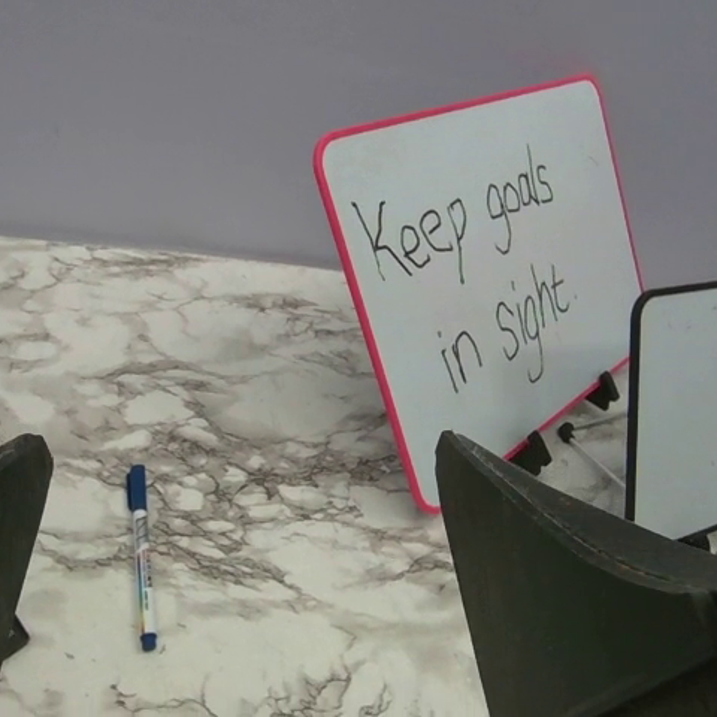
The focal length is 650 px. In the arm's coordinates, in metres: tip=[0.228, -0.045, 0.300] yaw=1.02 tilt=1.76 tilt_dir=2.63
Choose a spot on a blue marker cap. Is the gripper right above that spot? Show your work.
Blue marker cap: at (136, 484)
Spot straight below the gripper: below the picture
Offset right in the picture ≈ -0.036 m
Offset up in the picture ≈ 0.215 m
Picture right, in the arm's axes = (cos(yaw), sin(yaw)) = (cos(1.02), sin(1.02)) = (0.523, 0.852)
Picture up, in the arm's axes = (-sin(yaw), cos(yaw)) = (-0.852, 0.523)
Move = offset right × picture right + offset up × picture up = -0.036 × (0.523, 0.852) + 0.215 × (-0.852, 0.523) = (-0.202, 0.082) m
Goal = tip + move = (0.228, -0.045) + (-0.202, 0.082) = (0.026, 0.037) m
Length of the move = √((-0.202)² + 0.082²) = 0.218 m
Lined up (within 0.02 m)? 0.218 ≥ 0.02, so no
